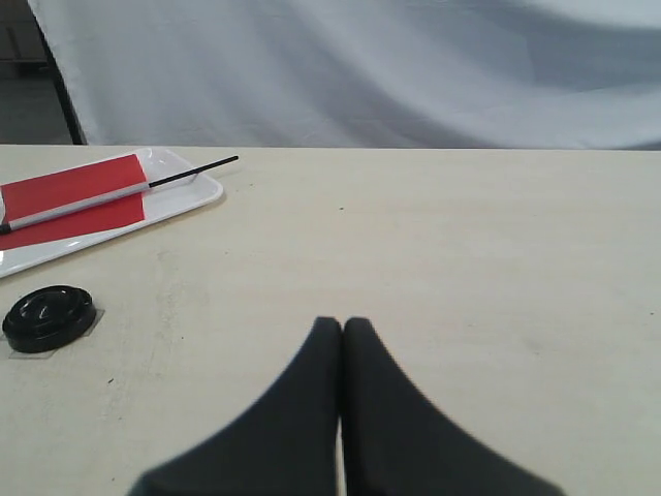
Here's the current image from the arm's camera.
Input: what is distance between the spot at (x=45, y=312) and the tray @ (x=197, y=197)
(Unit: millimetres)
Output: roughly 230 mm
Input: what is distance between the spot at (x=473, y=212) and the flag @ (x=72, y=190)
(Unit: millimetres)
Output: roughly 451 mm
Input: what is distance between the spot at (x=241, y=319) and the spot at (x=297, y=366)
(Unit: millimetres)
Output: roughly 333 mm
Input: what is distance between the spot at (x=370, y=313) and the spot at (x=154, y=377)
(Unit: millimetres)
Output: roughly 169 mm
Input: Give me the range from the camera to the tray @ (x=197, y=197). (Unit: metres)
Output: roughly 0.594 m
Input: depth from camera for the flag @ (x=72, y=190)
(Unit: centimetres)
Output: roughly 58.5 cm
